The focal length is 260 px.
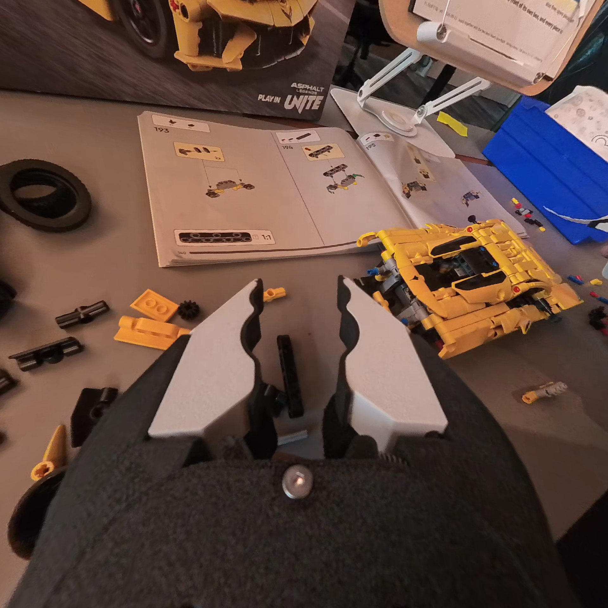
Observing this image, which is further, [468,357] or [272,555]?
[468,357]

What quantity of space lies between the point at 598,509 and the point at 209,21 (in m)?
0.523

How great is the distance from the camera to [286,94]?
0.322 metres

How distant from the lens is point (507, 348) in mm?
261

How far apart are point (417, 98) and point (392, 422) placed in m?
3.795

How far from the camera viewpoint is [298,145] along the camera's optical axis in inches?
12.17

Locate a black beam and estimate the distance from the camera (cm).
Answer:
(289, 375), 16.9 cm

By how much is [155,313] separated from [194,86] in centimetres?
26.3

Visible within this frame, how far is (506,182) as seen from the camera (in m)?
0.509

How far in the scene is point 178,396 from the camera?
0.070 m

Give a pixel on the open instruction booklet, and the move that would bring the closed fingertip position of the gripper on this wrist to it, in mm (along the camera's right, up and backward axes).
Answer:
(250,194), offset (-52, 92, -95)

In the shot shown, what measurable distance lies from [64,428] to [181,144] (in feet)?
0.822

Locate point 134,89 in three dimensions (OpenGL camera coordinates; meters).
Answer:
(-0.169, 0.213, -0.253)

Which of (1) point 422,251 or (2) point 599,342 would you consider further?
(2) point 599,342

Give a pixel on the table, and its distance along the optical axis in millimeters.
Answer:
[317, 317], 207 millimeters

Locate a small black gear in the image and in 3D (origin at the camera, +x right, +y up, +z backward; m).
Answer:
[189,309], at (-0.076, -0.004, -0.168)

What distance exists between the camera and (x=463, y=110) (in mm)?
3183

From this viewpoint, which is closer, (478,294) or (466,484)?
(466,484)

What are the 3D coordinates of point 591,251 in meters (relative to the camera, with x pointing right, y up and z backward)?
(0.526, 0.096, -0.467)

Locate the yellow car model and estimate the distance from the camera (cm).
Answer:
[467,286], 19.4 cm

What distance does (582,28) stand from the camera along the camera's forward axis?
353 mm

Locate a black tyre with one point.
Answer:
[44, 194]

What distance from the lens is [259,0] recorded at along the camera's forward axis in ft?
0.797
